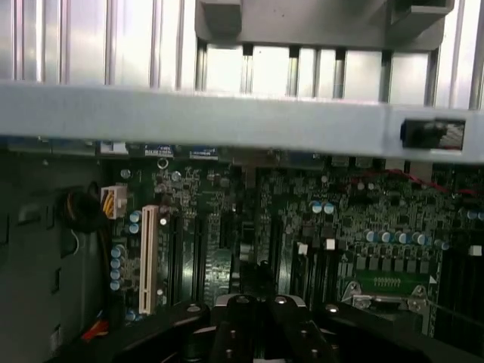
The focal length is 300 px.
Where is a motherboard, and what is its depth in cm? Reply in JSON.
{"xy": [353, 231], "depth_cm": 24.2}
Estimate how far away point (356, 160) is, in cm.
22.6
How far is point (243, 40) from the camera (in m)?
0.248
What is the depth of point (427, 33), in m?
0.245
